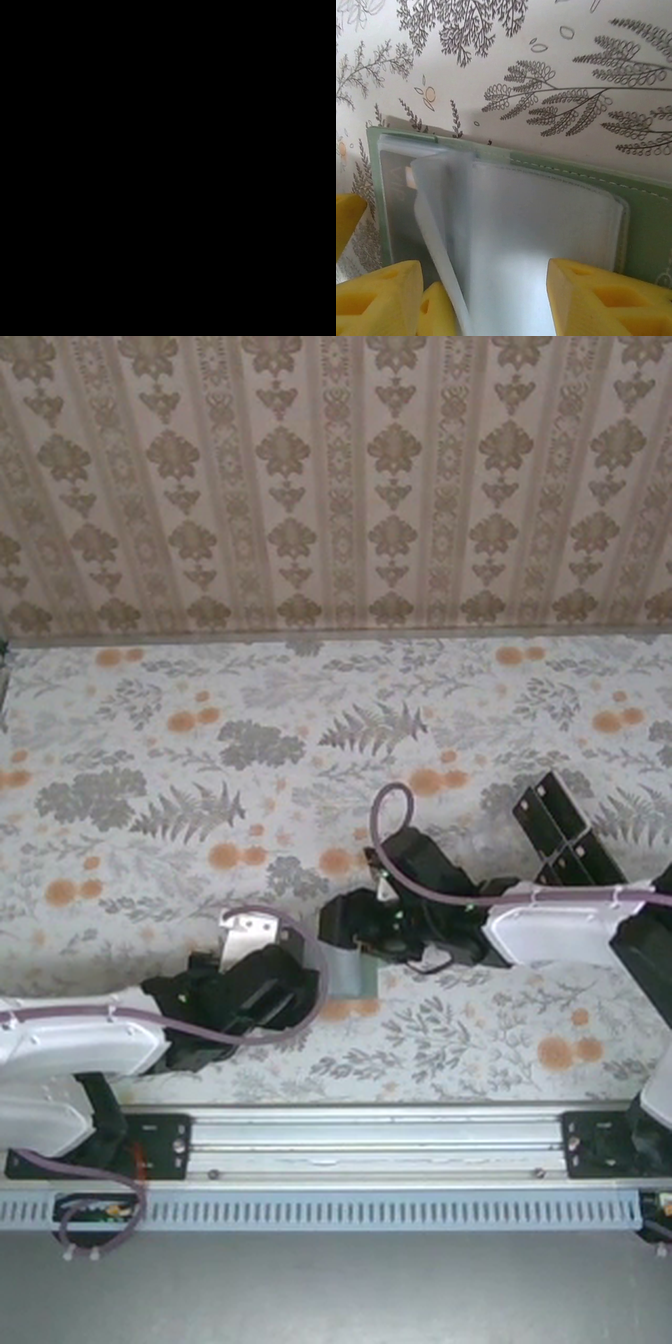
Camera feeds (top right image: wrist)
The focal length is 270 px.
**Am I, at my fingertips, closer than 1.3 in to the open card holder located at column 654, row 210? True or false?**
false

